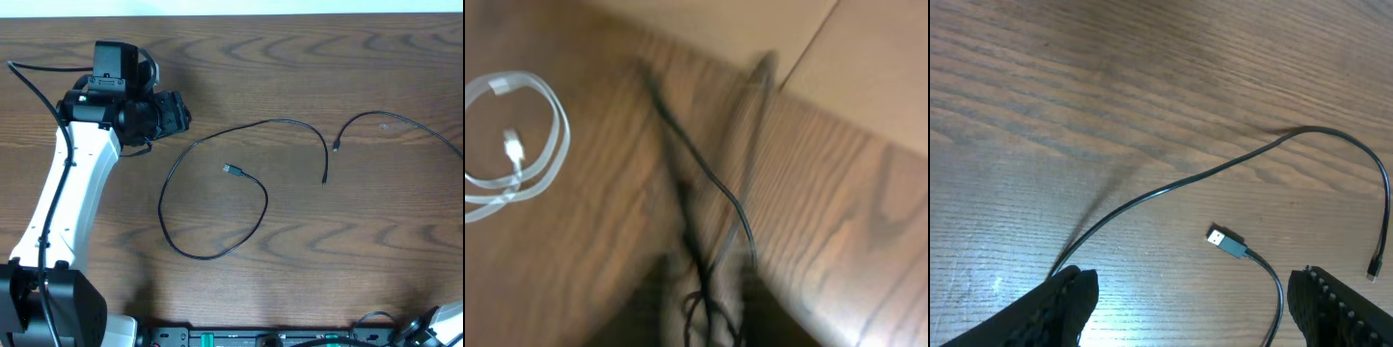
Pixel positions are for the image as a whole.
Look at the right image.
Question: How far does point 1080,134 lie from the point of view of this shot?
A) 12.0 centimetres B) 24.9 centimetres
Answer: B)

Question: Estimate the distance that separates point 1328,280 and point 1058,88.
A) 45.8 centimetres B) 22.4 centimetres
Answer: B)

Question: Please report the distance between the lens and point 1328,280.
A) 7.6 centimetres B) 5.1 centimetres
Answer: A)

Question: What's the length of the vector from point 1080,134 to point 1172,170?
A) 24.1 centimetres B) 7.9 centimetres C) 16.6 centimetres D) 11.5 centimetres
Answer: B)

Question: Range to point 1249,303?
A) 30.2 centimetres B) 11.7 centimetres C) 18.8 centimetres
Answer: A)

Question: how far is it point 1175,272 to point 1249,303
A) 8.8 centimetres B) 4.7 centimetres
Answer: A)

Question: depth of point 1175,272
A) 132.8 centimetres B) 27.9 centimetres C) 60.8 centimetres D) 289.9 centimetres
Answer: B)

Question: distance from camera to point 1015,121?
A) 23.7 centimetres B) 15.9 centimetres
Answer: A)

